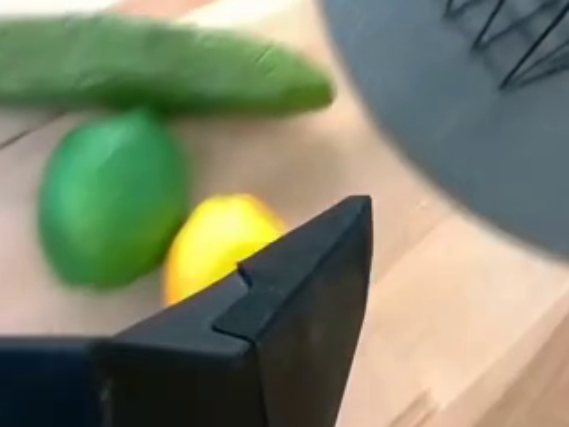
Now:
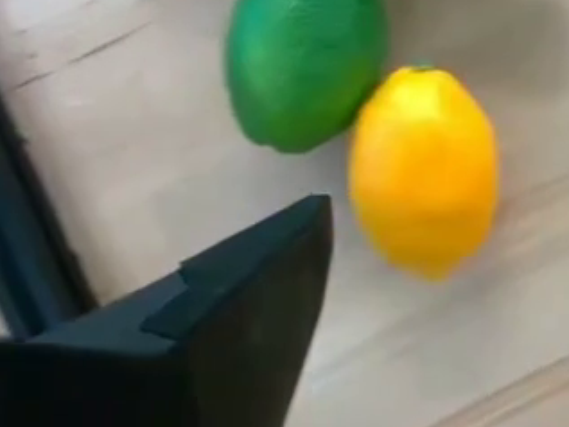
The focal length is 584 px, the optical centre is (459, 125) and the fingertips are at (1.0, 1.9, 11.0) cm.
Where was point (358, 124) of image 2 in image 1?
[174, 248]
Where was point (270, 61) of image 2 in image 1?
[90, 203]
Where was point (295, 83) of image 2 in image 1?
[112, 220]
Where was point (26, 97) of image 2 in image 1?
out of view
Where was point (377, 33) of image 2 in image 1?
[181, 178]
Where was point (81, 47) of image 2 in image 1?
out of view
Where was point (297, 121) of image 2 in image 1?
[116, 255]
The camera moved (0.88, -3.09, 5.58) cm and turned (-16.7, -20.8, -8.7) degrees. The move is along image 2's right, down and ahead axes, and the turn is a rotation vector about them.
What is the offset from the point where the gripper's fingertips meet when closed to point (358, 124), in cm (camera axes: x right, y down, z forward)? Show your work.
In image 1: (174, 248)
Lens distortion: small
With the camera's turn undone = (174, 248) rotated by (16.7, 20.8, 8.7) degrees = (407, 47)
Parallax in y = 47 - 124 = -77 px
Pixels from centre = 47 - 125 = -78 px
Depth = (focal length * move down - pixels from centre * move ahead) / parallax = (584 * (-3.09) - (-78) * 5.58) / (-77) = (-1804.56 - (-435.24)) / (-77) = -1369.32 / (-77) = 17.8 cm
Right of the camera = (x - centre x) * depth / focal length = (358 - 459) * 17.8 / 584 = -3.1 cm
Down from the camera = (y - centre y) * depth / focal length = (124 - 125) * 17.8 / 584 = 0.0 cm
From the fingertips = (right, down, depth) - fingertips = (-3.1, 0.0, 17.8) - (1.0, 1.9, 11.0) = (-4.1, -1.9, 6.8) cm
Between the fingers? no
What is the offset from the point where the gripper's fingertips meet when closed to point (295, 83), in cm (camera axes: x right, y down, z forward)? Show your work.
In image 1: (112, 220)
Lens distortion: small
With the camera's turn undone = (112, 220) rotated by (16.7, 20.8, 8.7) degrees = (359, 14)
Parallax in y = 14 - 83 = -69 px
Pixels from centre = 14 - 125 = -111 px
Depth = (focal length * move down - pixels from centre * move ahead) / parallax = (584 * (-3.09) - (-111) * 5.58) / (-69) = (-1804.56 - (-619.38)) / (-69) = -1185.18 / (-69) = 17.2 cm
Right of the camera = (x - centre x) * depth / focal length = (295 - 459) * 17.2 / 584 = -4.8 cm
Down from the camera = (y - centre y) * depth / focal length = (83 - 125) * 17.2 / 584 = -1.2 cm
From the fingertips = (right, down, depth) - fingertips = (-4.8, -1.2, 17.2) - (1.0, 1.9, 11.0) = (-5.8, -3.1, 6.2) cm
Between the fingers? no
